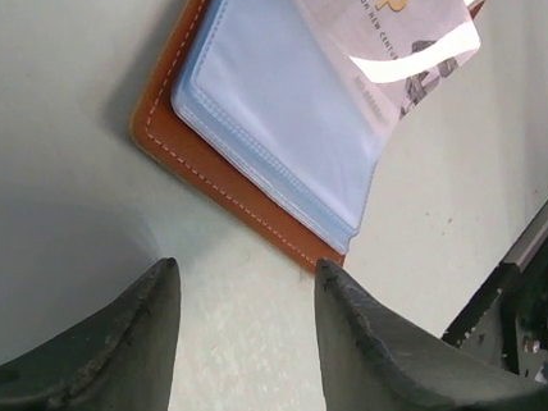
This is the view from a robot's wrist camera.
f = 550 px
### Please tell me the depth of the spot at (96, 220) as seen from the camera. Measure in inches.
~5.3 in

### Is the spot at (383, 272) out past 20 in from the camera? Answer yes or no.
no

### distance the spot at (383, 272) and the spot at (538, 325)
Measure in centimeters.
~18.9 cm

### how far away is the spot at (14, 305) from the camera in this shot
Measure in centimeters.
~12.1 cm

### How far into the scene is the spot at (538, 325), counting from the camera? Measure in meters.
~0.370 m

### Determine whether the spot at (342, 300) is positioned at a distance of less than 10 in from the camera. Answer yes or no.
yes

